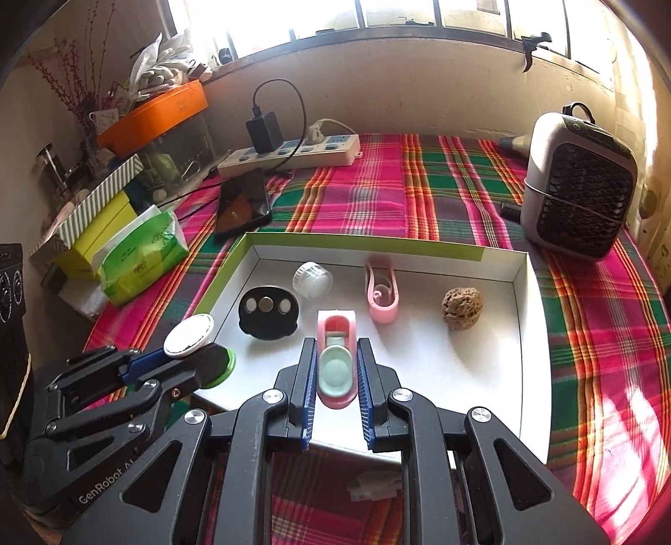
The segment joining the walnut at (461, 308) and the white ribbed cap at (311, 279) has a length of 11 cm.
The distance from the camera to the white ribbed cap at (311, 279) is 19 cm.
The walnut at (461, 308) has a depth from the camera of 15 cm.
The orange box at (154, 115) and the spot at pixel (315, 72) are 31 cm apart.
